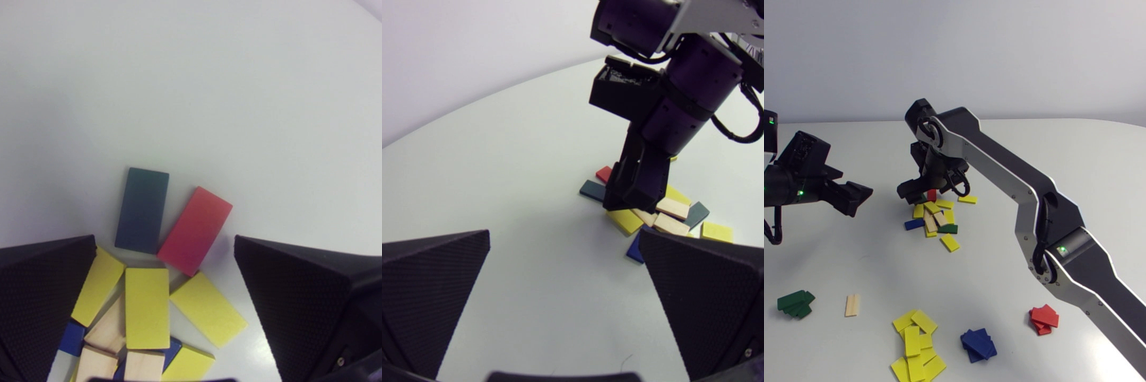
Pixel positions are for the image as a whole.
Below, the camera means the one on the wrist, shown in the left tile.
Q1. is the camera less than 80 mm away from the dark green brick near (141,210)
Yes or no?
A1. No.

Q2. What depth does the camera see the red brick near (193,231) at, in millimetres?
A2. About 120 mm.

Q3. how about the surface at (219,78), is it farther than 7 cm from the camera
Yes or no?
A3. Yes.

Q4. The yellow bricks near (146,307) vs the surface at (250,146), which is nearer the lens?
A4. The yellow bricks near (146,307).

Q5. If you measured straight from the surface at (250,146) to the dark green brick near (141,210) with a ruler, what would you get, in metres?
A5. About 0.071 m.

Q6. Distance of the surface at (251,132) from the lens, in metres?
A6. About 0.139 m.

